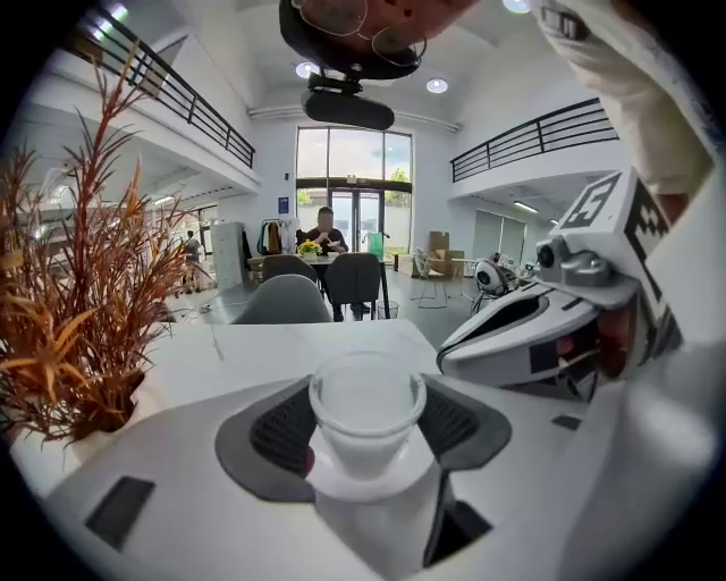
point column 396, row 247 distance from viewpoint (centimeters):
512
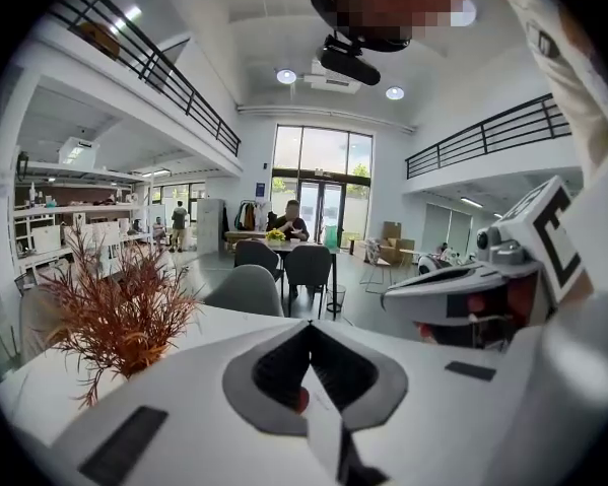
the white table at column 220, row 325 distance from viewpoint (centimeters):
36
